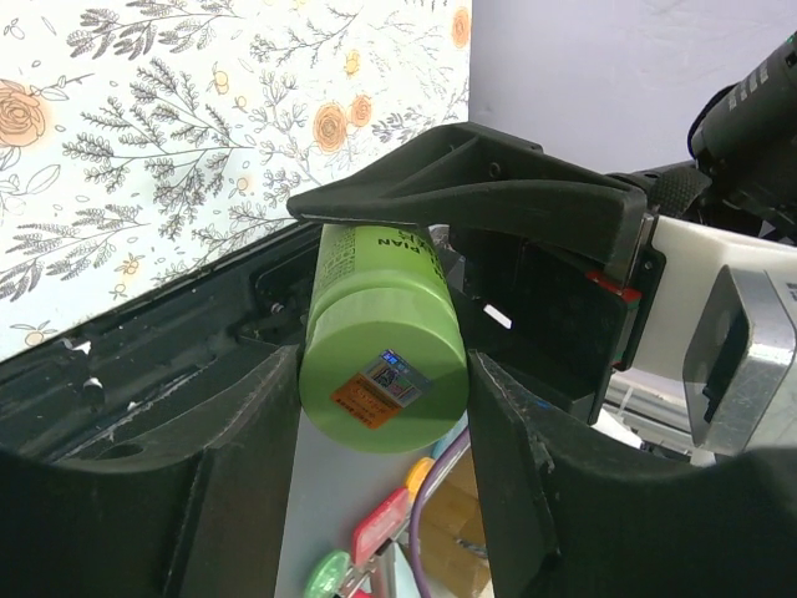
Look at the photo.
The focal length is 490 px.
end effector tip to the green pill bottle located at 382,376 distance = 1.4cm
